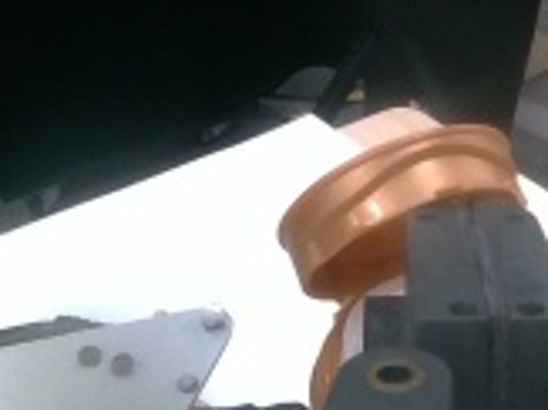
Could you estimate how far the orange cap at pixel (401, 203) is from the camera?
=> 5.1 inches
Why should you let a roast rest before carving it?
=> Resting lets the juices settle, so less of them runs out when you cut the meat.
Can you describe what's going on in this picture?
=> A dark grey gripper part on the right is next to a shiny, copper-orange round object with a raised rim. A silver metal plate with round fasteners juts in at the lower left. Behind them is a bright white surface, and the background at the top is mostly black.
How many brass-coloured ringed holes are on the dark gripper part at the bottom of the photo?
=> One
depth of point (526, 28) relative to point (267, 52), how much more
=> 8.6 inches
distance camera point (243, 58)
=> 44.0 inches
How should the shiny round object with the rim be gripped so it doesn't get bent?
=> Gently, by its rim
